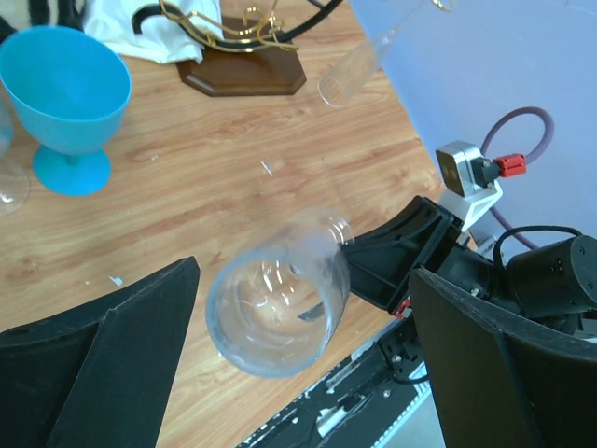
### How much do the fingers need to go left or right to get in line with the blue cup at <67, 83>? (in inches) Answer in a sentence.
In the left-right direction, the blue cup at <67, 83> is displaced from the claw by 8.5 in to the left.

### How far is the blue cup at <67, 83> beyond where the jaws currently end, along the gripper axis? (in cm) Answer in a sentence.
The axial distance from the jaws to the blue cup at <67, 83> is 21.8 cm.

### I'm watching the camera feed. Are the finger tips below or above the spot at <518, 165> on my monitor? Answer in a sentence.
The finger tips appear below the spot at <518, 165> in the image.

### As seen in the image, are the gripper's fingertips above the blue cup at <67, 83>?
No.

